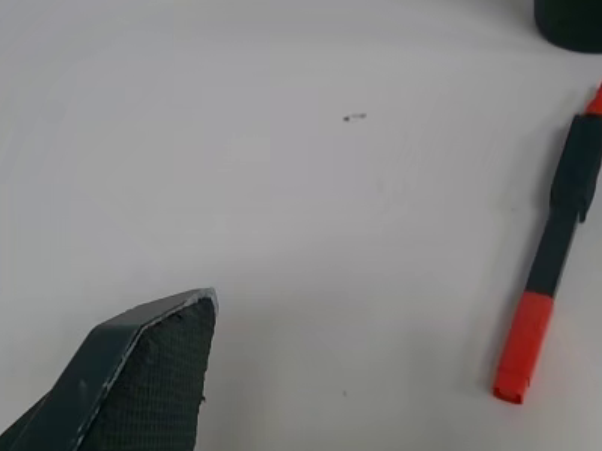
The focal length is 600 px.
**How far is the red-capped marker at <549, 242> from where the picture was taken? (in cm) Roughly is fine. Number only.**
19

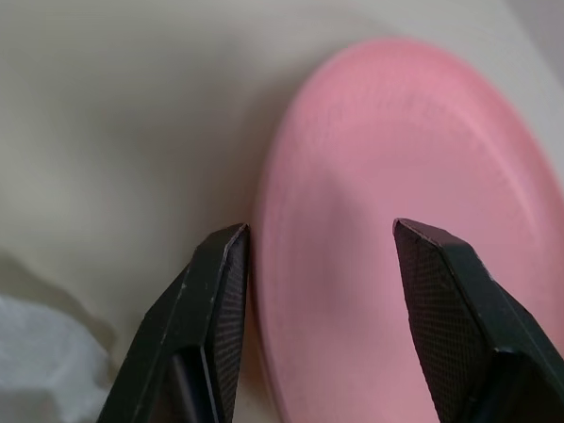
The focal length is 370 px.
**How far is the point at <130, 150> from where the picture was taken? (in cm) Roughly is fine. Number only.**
11

